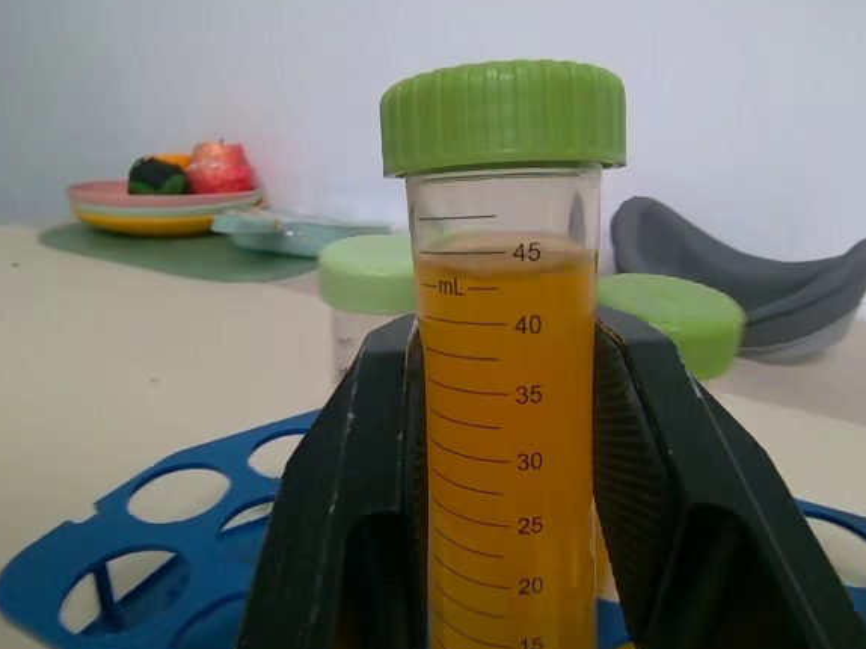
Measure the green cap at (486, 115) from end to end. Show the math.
Real size: about 3.1 cm
Opposite edges: (380, 120), (623, 110)
Size in the image = sqrt((623 - 380)^2 + (120 - 110)^2) = 243 px
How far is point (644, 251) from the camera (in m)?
0.472
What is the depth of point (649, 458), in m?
0.063
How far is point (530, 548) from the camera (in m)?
0.082
